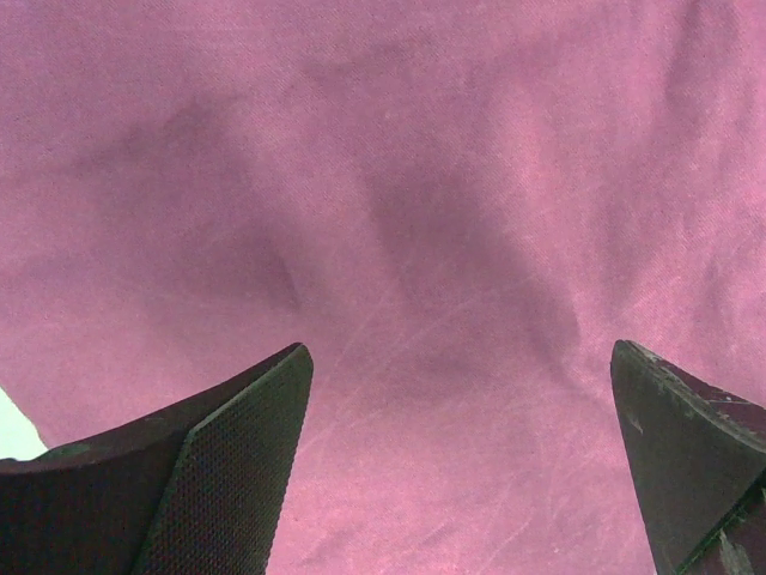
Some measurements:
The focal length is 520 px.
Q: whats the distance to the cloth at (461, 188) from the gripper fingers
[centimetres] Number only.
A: 4.8
